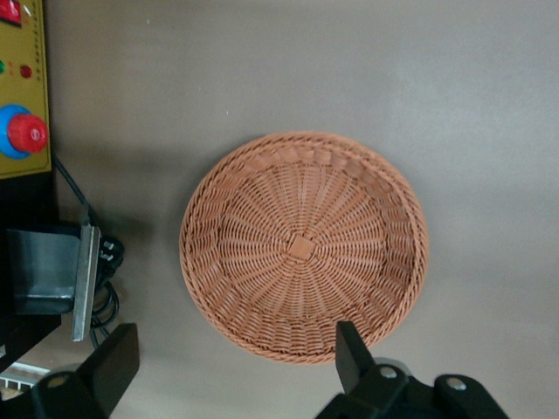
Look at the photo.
the basket at (302, 246) range from camera: 43.6cm
point (86, 280) depth estimate: 39.6cm
point (293, 65) depth (from camera): 39.6cm
camera depth of point (260, 126): 41.6cm
depth to point (83, 97): 42.1cm
point (285, 292) z-depth: 45.5cm
the basket at (302, 246)–point (403, 125) distance: 19.3cm
